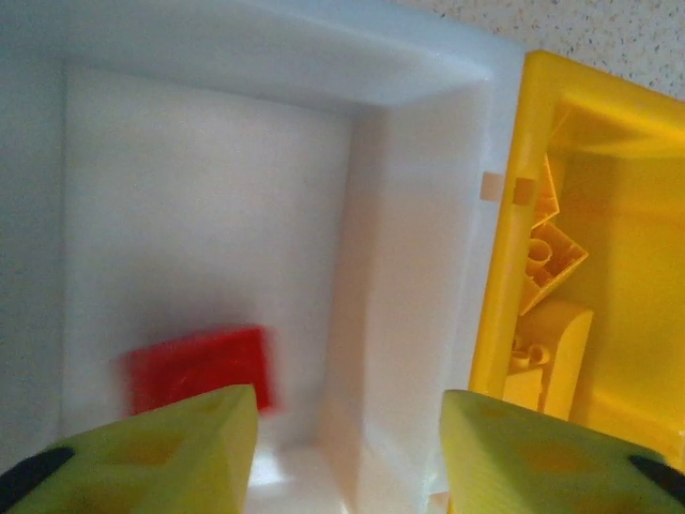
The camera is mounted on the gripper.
Input: Checking: how far is the white bin at column 407, row 269 from the red brick at column 198, row 367?
Output: 2.9 inches
Input: Is the red brick at column 198, row 367 at less than 3.3 inches from the camera?
Output: No
Input: Distance of the point at column 411, row 381 relative to the point at column 602, row 383?
Output: 4.9 inches
Input: depth check: the white bin at column 407, row 269 vs the point at column 568, row 211, which is farther
Output: The point at column 568, row 211
